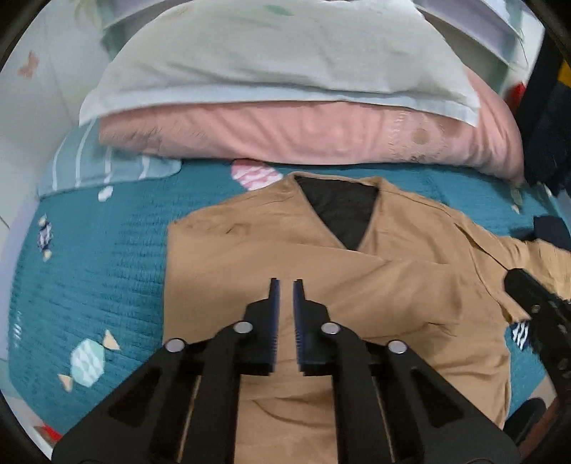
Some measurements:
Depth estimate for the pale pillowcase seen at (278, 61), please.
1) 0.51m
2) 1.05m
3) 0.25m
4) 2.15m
3)
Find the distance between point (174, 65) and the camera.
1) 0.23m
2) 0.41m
1)
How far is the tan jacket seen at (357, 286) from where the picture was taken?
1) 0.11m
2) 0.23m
2)
